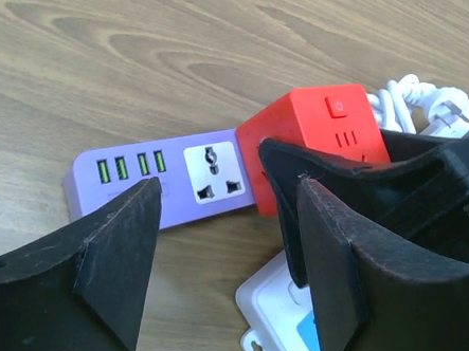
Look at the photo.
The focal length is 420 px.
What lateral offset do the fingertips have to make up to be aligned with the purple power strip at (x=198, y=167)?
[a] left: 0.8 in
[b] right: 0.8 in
[a]
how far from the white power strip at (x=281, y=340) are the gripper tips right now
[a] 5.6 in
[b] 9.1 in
[a]
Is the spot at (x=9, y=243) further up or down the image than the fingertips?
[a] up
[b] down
[b]
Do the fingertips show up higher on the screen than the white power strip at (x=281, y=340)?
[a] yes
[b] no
[a]
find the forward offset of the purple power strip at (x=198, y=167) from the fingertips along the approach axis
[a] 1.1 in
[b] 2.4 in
[b]
